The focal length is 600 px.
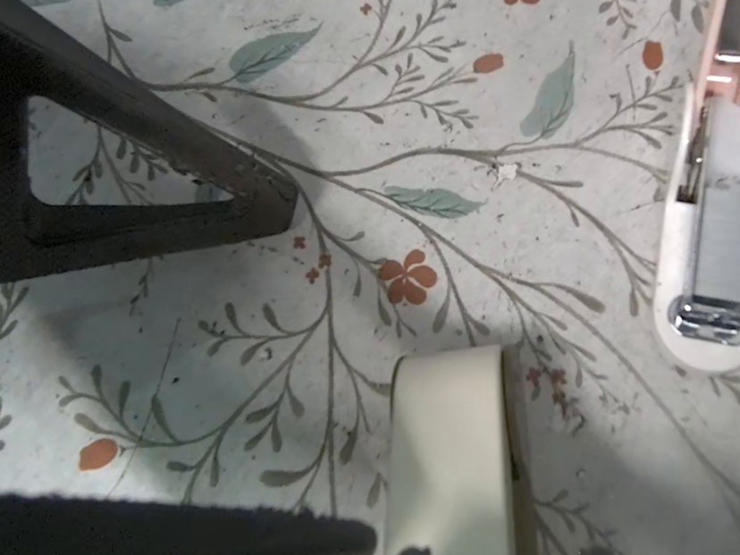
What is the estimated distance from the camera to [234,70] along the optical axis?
0.206 metres

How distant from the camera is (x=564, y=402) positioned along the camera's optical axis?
144mm

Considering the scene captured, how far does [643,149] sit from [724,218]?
0.036 metres

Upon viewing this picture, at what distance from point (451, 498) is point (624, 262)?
7.6cm

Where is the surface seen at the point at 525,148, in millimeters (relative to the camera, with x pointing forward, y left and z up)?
(166, -45, 35)

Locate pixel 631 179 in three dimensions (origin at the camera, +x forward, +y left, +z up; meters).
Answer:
(0.153, -0.072, 0.025)

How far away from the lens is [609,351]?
0.144m

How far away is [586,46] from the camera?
168 mm

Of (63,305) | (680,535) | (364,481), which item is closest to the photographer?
(680,535)

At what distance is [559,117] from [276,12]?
0.102 meters

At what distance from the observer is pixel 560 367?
147 mm

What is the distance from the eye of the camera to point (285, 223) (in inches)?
6.84

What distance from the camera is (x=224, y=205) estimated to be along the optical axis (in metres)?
0.170

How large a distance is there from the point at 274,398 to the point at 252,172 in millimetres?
55

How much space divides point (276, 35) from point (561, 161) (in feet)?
0.340

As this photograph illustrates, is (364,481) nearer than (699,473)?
No

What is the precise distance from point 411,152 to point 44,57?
0.087m

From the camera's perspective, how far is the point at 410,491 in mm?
114

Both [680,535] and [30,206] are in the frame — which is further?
[30,206]

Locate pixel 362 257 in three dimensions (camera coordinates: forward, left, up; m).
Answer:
(0.173, 0.001, 0.006)

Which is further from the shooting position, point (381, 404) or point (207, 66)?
point (207, 66)

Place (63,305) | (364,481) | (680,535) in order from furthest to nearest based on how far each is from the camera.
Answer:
(63,305)
(364,481)
(680,535)

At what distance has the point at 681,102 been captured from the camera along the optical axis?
0.506 ft
